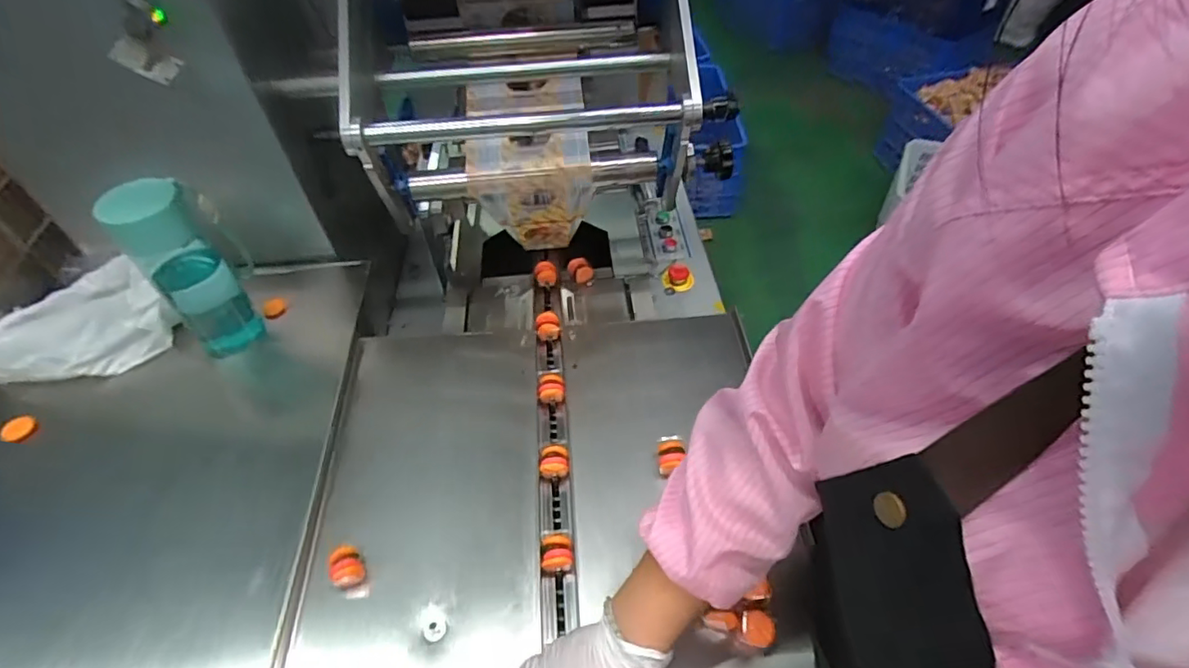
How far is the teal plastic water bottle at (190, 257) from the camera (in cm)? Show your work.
Edge pixels: (127, 181), (256, 340)
Physical size ≈ 23.6 cm
Size in the image = sqrt((256 - 127)^2 + (340 - 181)^2) = 205 px
Focal length ≈ 570 px
Depth = focal length * physical size / size in the image = 570 * 23.6 / 205 = 65.6 cm
